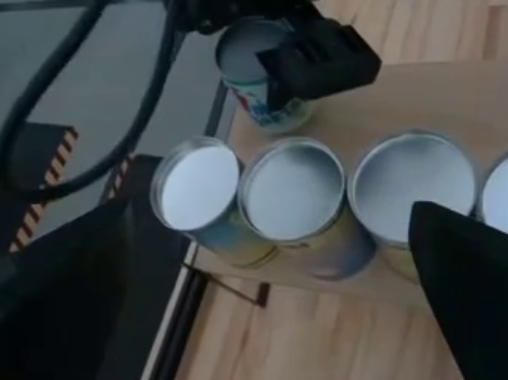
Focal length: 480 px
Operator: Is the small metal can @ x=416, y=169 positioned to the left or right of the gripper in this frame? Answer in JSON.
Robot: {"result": "right"}
